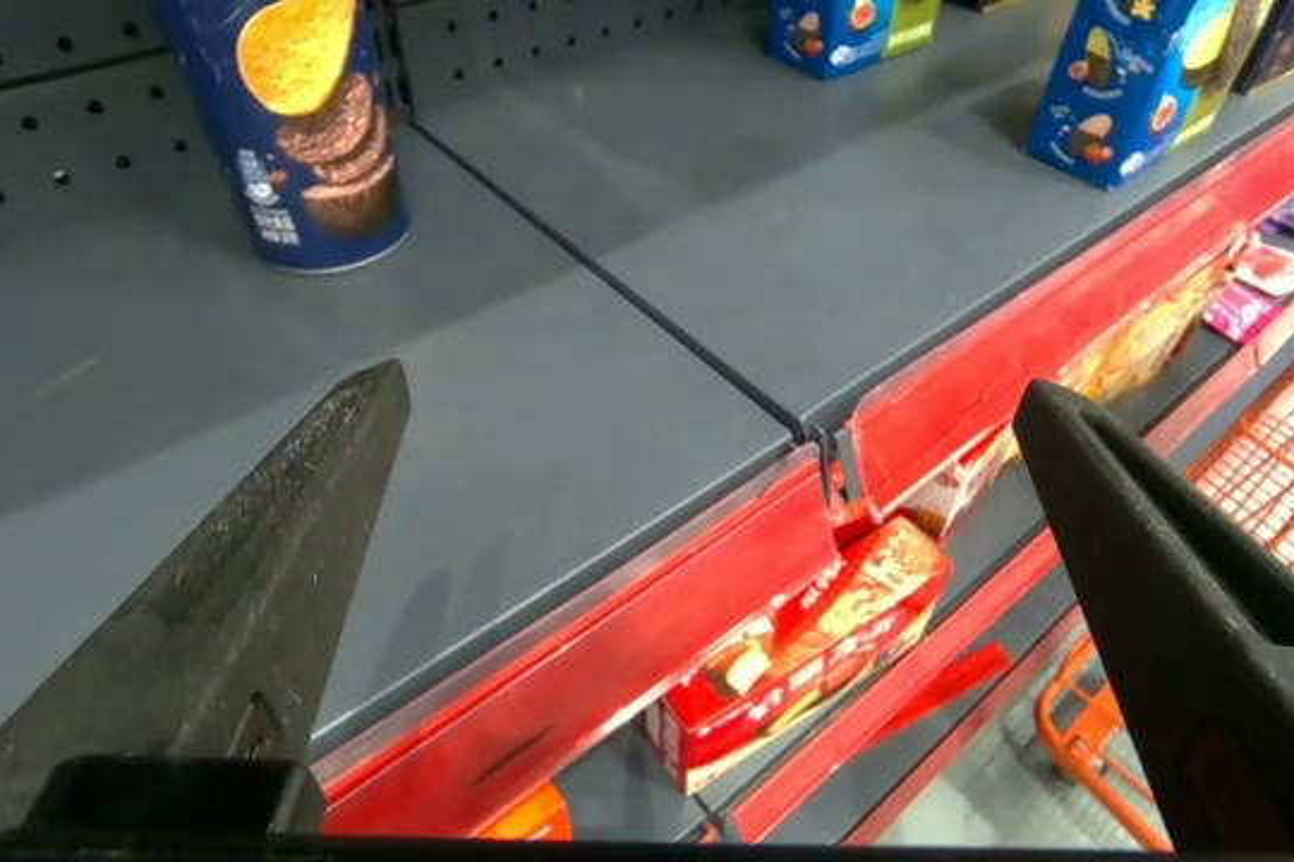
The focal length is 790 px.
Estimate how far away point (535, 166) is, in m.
0.338
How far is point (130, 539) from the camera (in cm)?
22.0
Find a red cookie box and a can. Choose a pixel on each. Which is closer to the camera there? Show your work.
Red cookie box: at (854, 621), depth ≈ 58.5 cm
Can: at (279, 58), depth ≈ 24.3 cm
Depths: 24.3 < 58.5
Answer: can
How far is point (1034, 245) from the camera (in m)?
0.320
